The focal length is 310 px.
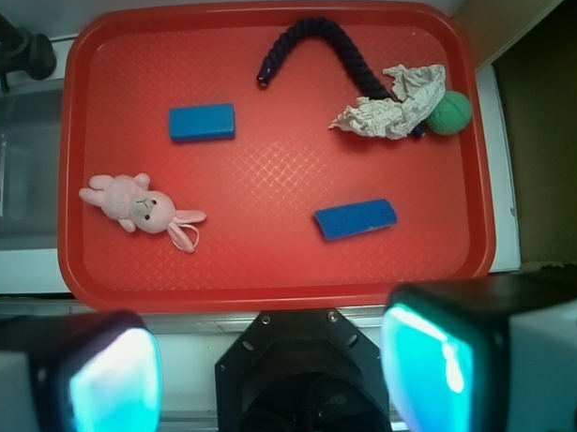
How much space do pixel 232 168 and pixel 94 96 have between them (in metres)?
0.163

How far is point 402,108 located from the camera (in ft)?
0.974

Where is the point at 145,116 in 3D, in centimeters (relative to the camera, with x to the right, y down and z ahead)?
(-14.3, -10.0, 30.2)

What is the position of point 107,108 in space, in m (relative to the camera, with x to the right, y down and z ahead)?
(-0.184, -0.110, 0.300)

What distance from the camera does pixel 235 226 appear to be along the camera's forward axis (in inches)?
11.59

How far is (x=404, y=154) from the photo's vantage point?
0.316m

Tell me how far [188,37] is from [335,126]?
18.1 cm

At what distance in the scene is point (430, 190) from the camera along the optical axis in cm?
31.3

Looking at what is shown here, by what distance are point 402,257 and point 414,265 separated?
0.56 inches

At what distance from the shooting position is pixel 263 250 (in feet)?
0.964

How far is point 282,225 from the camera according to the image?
0.979 feet

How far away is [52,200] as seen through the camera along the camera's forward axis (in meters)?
0.295

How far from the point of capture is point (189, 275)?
0.286m

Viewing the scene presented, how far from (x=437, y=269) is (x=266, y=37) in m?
0.292

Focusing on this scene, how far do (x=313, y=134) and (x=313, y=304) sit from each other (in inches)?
6.48

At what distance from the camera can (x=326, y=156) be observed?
0.311 m

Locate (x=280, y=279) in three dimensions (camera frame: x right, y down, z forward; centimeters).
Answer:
(-0.8, 6.0, 29.2)

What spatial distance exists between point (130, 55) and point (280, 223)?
23.6 centimetres
